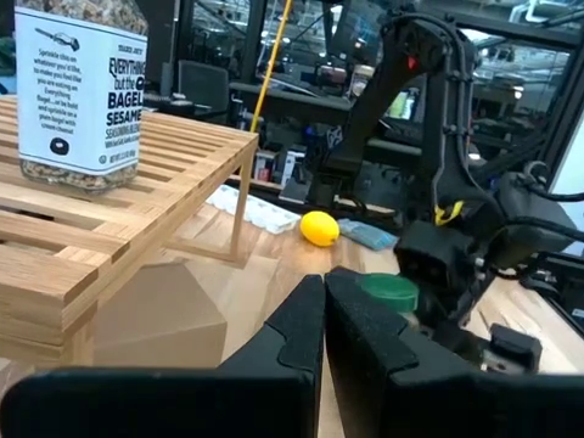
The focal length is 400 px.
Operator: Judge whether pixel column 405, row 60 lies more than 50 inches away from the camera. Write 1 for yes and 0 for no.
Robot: 0
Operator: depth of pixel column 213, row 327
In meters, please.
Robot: Along the camera's viewing axis, pixel column 213, row 327 is 0.314 meters out.
